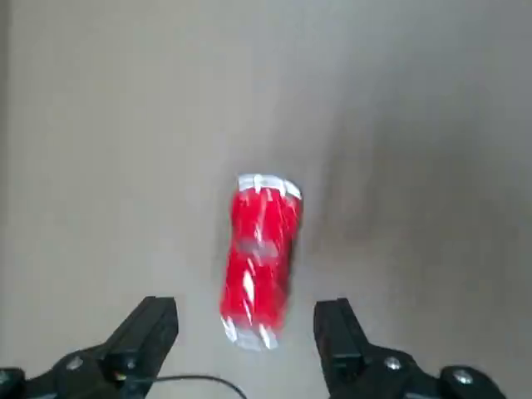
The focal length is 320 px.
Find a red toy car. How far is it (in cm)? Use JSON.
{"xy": [259, 255], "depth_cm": 20.0}
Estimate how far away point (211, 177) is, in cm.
22.8
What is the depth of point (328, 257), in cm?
21.9
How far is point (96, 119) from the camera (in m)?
0.24
